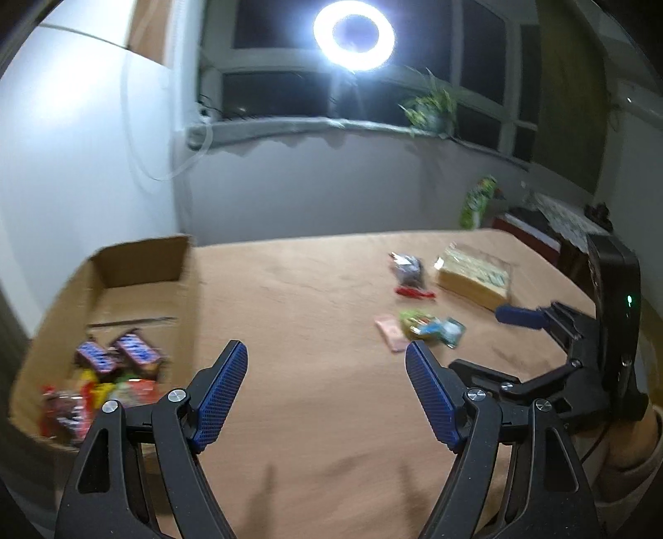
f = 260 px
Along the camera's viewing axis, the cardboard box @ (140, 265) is 10.7 in out.
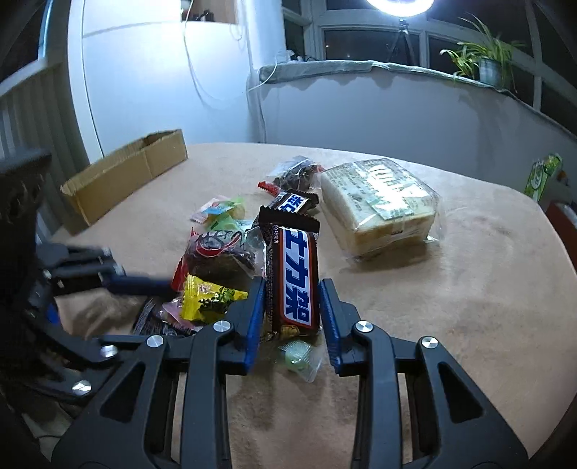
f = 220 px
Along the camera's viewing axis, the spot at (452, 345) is 3.7 in out.
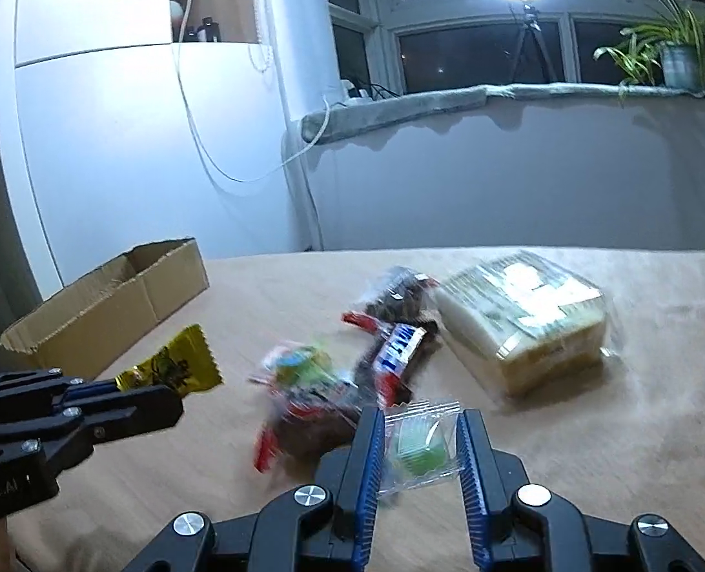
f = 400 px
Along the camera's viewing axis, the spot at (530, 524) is 2.5 in out.
